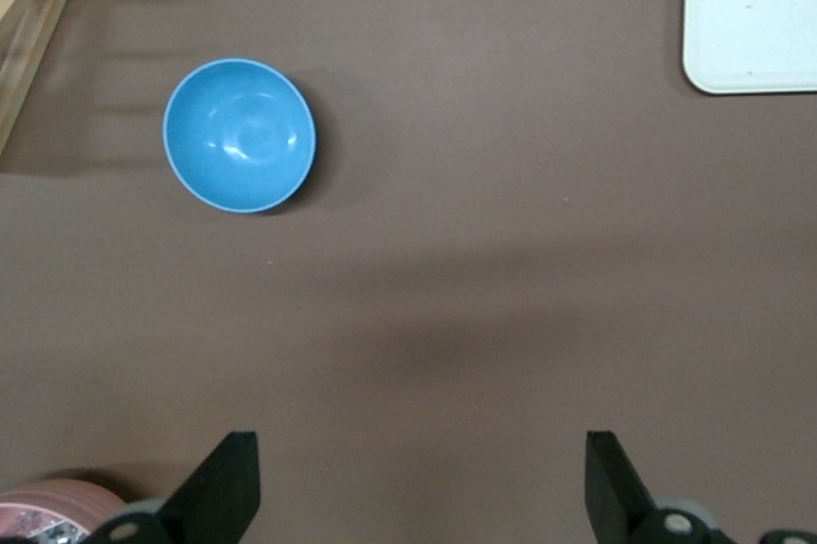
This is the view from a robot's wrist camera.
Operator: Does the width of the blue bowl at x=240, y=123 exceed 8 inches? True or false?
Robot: False
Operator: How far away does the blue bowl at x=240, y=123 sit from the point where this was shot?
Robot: Approximately 20.6 inches
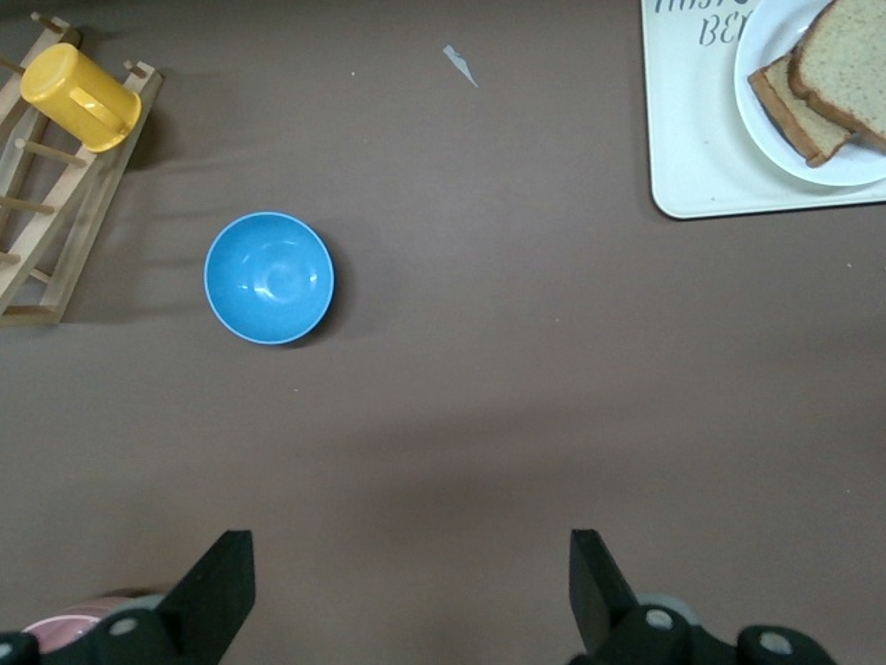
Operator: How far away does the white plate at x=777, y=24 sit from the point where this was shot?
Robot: Approximately 21.6 inches
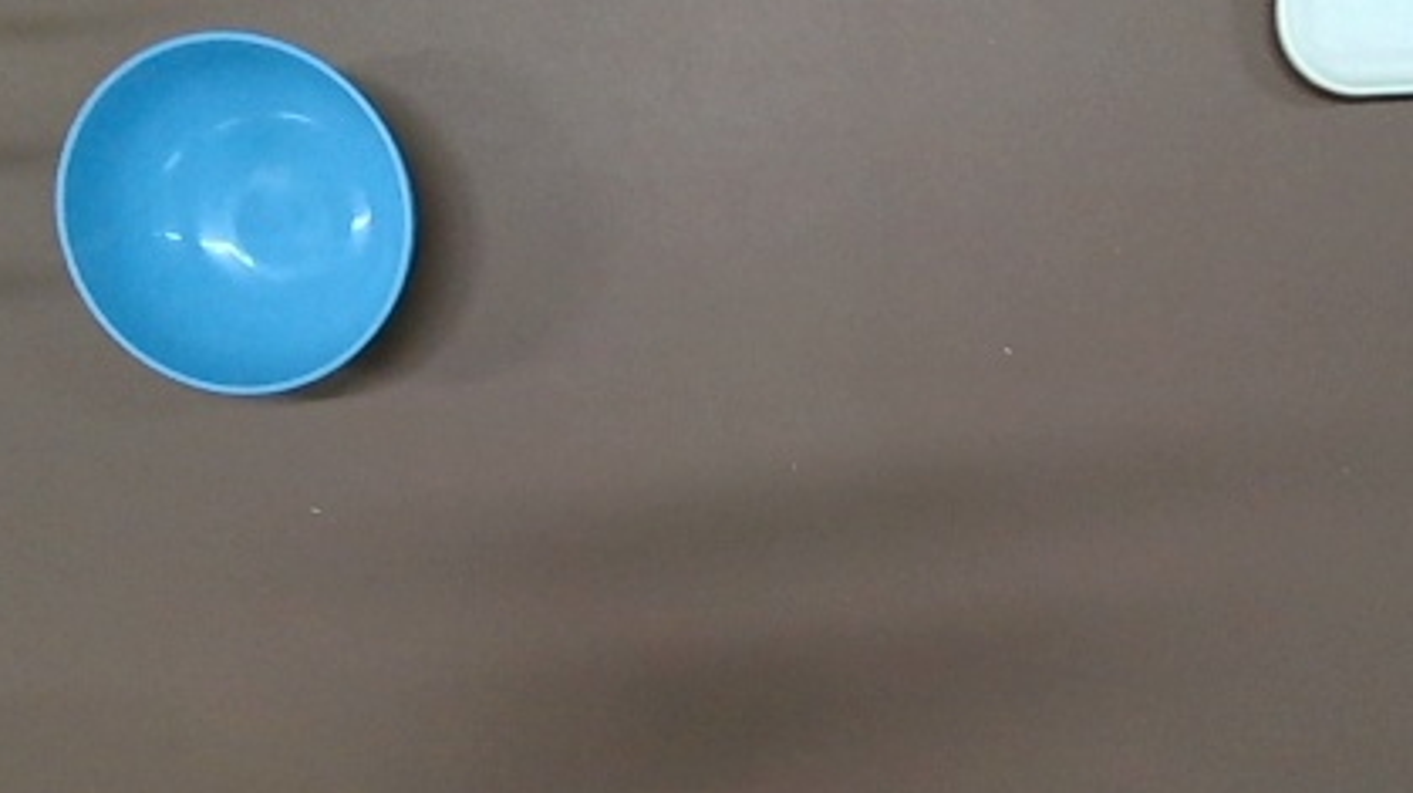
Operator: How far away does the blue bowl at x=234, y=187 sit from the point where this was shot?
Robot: Approximately 20.6 inches
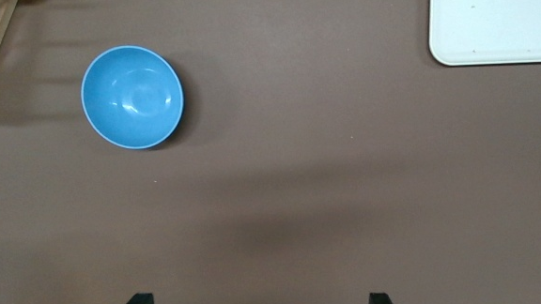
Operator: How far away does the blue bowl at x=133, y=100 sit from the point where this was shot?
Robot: Approximately 20.3 inches
